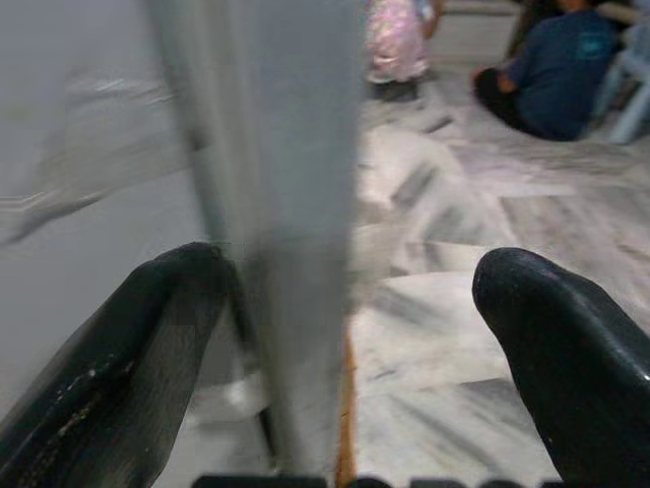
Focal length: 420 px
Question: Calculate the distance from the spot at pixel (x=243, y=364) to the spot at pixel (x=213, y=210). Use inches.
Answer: 2.3

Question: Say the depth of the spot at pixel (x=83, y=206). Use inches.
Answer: 3.5

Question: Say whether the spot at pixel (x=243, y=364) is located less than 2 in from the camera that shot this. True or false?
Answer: false

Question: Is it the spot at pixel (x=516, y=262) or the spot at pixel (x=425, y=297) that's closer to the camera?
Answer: spot at pixel (x=516, y=262)

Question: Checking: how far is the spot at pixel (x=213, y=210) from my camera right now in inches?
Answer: 3.7

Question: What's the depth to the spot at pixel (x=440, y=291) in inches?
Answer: 41.6

